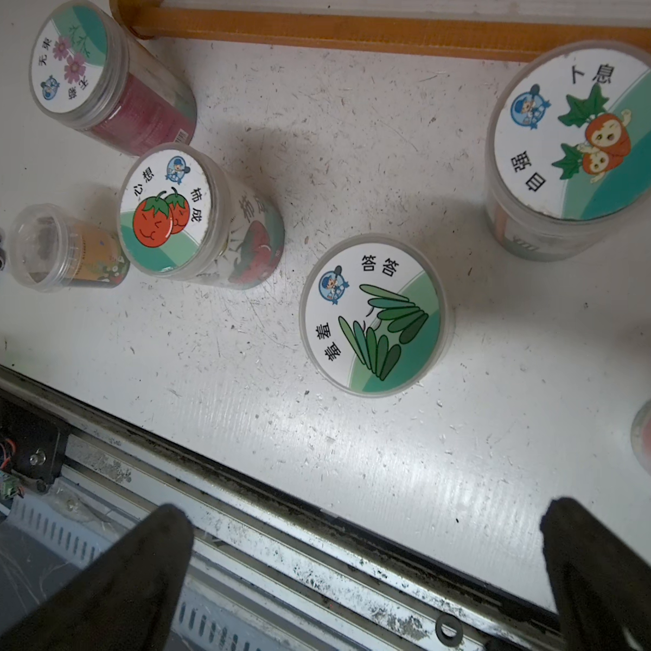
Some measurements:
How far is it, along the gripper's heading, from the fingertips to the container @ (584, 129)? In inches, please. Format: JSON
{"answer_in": 5.0}
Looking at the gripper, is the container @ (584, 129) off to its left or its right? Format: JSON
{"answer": "right"}
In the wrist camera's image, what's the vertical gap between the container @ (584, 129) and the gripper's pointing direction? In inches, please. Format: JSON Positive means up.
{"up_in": 3.4}
